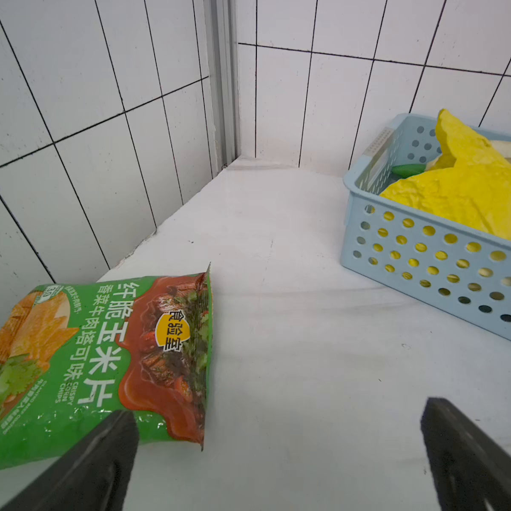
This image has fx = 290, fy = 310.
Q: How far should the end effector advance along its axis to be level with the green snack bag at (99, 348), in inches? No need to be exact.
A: around 3 in
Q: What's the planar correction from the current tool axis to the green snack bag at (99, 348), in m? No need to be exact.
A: 0.10 m left / 0.04 m down
